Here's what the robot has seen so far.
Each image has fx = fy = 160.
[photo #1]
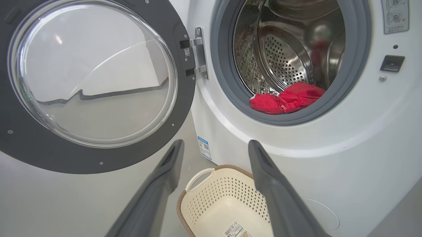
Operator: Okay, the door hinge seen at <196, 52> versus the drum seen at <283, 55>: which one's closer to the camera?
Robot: door hinge
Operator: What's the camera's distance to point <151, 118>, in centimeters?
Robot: 43.7
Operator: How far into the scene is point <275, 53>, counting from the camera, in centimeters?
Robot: 67.1
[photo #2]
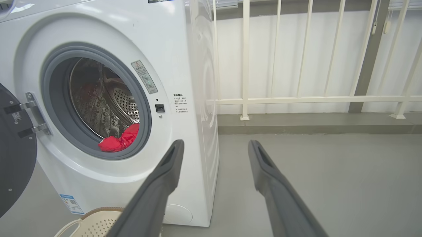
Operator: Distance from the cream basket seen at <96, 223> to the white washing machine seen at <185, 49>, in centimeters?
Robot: 61.3
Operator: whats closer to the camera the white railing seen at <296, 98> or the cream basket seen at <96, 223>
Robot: cream basket
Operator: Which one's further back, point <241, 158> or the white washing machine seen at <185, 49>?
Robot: point <241, 158>
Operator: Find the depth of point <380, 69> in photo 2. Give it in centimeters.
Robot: 111.2
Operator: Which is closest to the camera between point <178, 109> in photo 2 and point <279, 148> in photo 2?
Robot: point <178, 109> in photo 2
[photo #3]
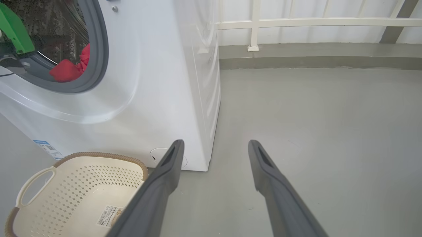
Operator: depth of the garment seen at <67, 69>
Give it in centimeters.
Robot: 35.8
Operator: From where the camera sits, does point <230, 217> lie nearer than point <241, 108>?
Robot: yep
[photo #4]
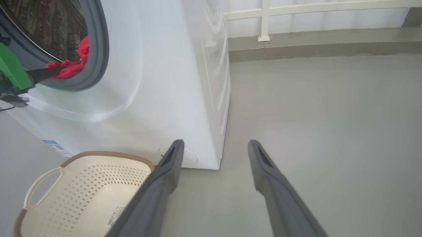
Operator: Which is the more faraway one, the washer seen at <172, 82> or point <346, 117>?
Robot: point <346, 117>
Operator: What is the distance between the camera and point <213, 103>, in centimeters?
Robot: 36.4
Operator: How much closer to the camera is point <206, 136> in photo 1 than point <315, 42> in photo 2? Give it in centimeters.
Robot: 44.9
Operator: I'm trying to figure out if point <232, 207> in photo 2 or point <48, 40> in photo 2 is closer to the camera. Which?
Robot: point <48, 40> in photo 2
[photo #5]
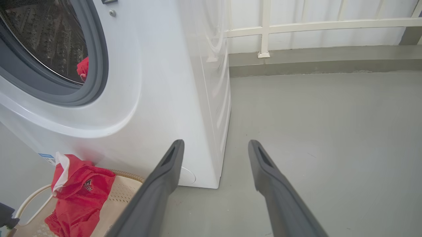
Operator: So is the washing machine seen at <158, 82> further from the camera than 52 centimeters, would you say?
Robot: nope
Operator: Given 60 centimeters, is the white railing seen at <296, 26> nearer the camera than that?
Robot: nope
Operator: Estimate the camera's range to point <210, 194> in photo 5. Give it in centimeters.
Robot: 46.4
